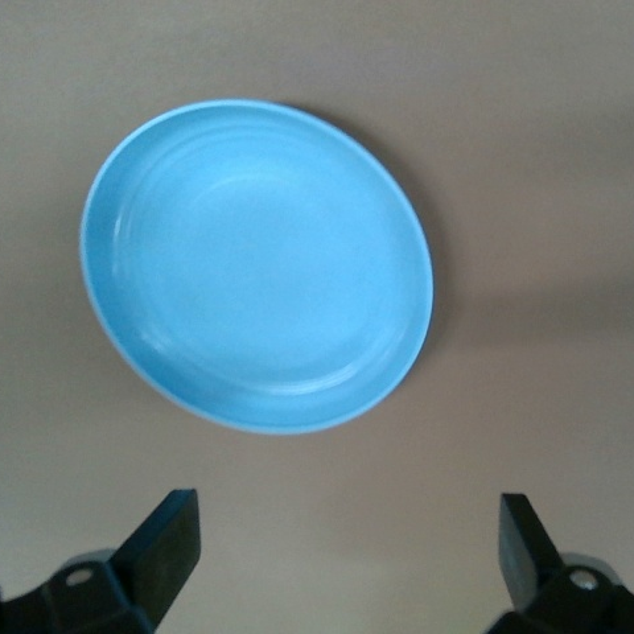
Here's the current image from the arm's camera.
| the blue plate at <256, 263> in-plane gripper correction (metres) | left: 0.065 and up: 0.076 |
